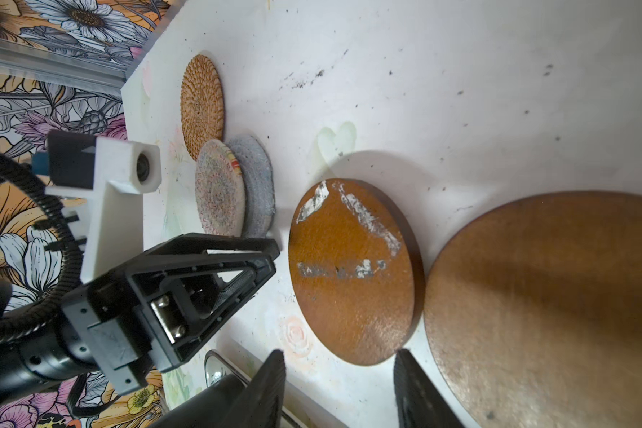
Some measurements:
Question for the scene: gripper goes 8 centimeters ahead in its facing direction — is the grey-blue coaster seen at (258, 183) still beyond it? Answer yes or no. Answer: Yes
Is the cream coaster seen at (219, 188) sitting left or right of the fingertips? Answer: Left
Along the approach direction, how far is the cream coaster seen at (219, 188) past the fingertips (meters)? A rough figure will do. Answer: About 0.18 meters
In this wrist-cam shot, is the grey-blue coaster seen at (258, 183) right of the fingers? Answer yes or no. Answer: No
